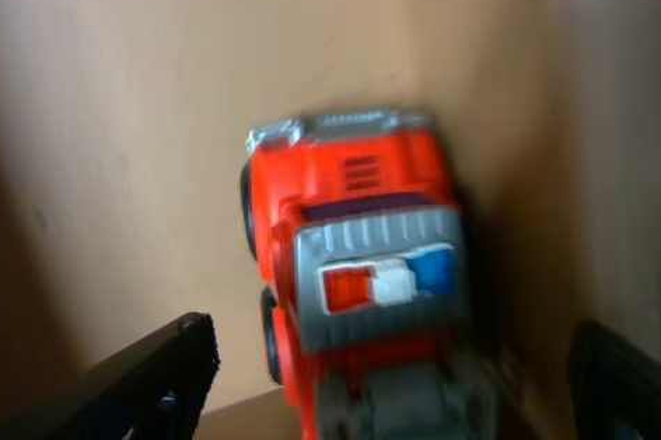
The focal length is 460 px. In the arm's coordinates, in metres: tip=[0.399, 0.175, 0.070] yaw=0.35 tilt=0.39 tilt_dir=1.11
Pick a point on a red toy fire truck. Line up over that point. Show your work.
Red toy fire truck: pixel (352, 209)
Where the gripper would land: (368, 321)
Gap right in the picture ≈ -0.002 m
Gap up in the picture ≈ 0.025 m
Picture right, in the arm's axes = (cos(yaw), sin(yaw)) = (cos(0.35), sin(0.35)) = (0.939, 0.343)
Picture up, in the arm's axes = (-sin(yaw), cos(yaw)) = (-0.343, 0.939)
Move = gap right × picture right + gap up × picture up = -0.002 × (0.939, 0.343) + 0.025 × (-0.343, 0.939) = (-0.010, 0.023) m
Target = tip + move = (0.399, 0.175) + (-0.010, 0.023) = (0.389, 0.198) m
Distance to move = √((-0.010)² + 0.023²) = 0.025 m
Lined up already (within 0.02 m)? 0.025 ≥ 0.02, so no
